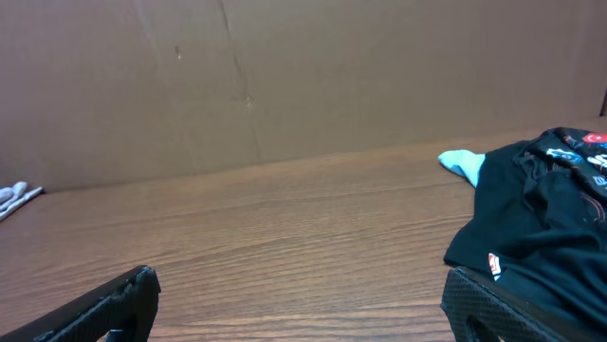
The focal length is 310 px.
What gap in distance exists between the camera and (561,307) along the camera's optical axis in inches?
10.02

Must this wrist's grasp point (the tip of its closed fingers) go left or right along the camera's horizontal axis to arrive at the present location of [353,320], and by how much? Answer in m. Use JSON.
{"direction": "right", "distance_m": 0.049}

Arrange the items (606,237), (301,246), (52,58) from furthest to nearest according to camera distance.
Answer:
(52,58) > (301,246) > (606,237)

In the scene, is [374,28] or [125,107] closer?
[374,28]

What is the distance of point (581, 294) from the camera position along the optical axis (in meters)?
0.254

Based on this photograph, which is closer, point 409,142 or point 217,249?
point 217,249

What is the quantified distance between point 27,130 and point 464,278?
0.824 meters

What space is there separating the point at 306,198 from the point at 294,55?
256mm

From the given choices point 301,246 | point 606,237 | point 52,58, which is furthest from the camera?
point 52,58

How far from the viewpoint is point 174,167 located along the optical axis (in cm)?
65.9

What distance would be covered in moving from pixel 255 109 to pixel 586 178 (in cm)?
49.9

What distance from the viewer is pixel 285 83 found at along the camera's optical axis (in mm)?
572

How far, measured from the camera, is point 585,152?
0.414 meters

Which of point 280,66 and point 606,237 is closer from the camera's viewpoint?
point 606,237

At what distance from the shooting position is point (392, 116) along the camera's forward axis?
59.8 centimetres

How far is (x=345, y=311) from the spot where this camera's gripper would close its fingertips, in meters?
0.228

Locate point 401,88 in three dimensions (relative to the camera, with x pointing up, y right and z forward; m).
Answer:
(0.151, 0.189, 0.574)

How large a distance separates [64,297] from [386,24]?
616 millimetres

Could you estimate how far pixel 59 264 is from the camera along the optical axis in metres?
0.442

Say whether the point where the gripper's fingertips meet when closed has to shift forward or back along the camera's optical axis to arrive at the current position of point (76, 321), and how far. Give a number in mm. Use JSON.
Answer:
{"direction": "back", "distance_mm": 32}

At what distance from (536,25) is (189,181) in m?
0.696

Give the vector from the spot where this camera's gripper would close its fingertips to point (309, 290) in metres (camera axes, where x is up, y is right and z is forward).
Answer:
(-0.092, 0.010, 0.230)

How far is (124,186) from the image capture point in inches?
26.01

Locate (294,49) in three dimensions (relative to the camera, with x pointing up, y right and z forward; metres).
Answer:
(0.213, -0.011, 0.546)

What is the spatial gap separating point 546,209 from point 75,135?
79.3cm

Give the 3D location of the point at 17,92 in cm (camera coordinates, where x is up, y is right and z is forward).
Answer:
(14.9, -54.8, 59.0)

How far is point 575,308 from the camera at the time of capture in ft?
0.807
